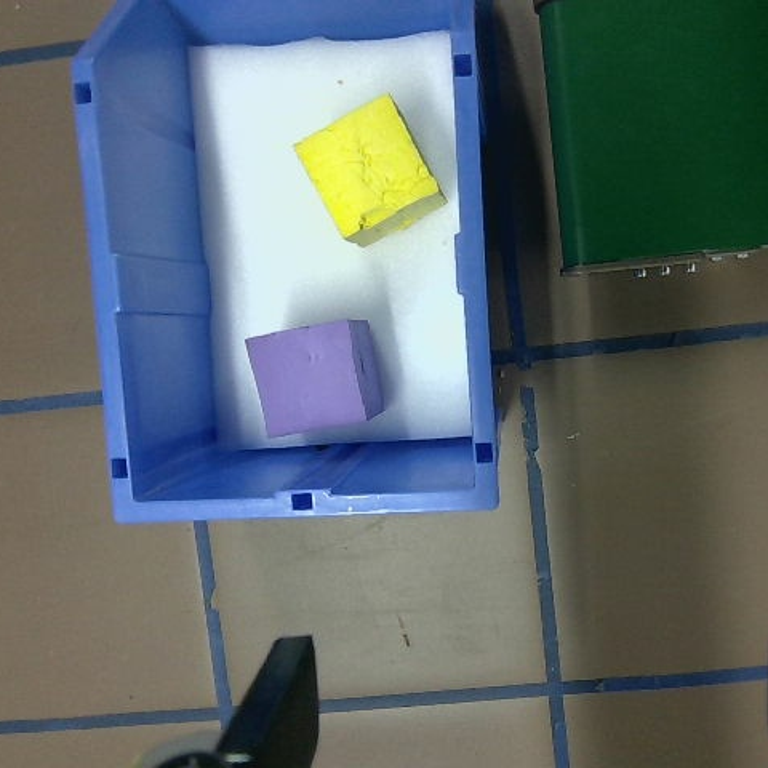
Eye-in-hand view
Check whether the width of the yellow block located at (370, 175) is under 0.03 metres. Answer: no
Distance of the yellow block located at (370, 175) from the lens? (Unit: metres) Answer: about 0.405 metres
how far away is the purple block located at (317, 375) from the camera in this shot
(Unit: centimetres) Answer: about 41.6 centimetres
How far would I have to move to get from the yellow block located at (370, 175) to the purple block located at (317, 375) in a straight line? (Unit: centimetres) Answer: about 11.4 centimetres
